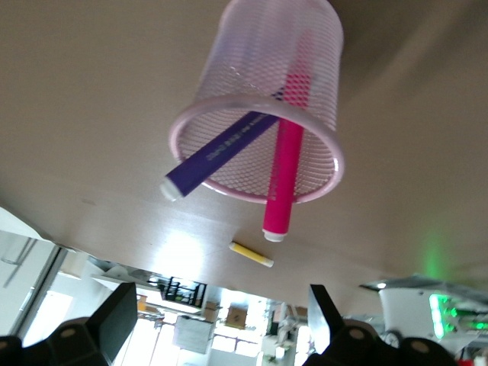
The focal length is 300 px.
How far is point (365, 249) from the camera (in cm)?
50.2
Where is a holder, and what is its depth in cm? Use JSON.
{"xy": [259, 69], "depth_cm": 13.6}
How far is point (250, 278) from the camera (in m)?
0.928
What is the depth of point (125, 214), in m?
0.606
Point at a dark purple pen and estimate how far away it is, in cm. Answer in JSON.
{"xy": [220, 149], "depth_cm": 14.8}
